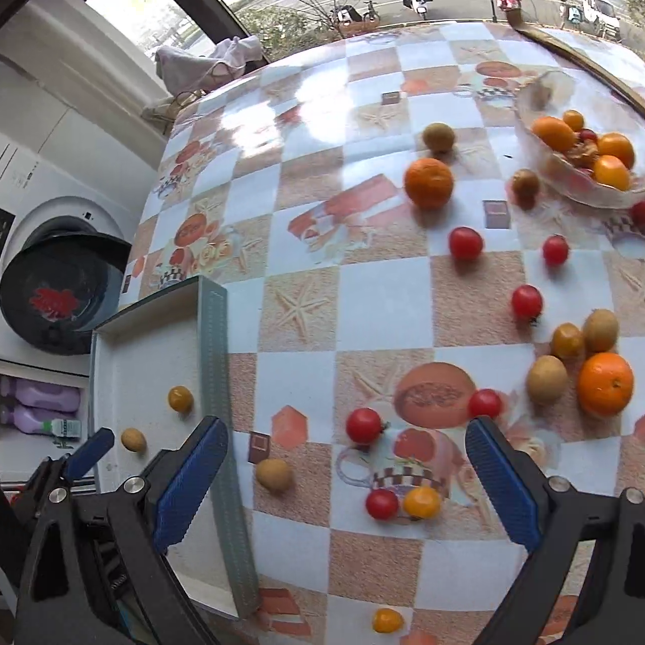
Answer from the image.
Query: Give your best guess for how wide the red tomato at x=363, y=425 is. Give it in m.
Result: 0.022 m, roughly.
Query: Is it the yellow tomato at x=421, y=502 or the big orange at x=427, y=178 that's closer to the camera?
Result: The yellow tomato is closer to the camera.
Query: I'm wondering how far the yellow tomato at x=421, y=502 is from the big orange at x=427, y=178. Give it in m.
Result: It comes to 0.203 m.
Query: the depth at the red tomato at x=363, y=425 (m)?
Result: Somewhere near 0.177 m.
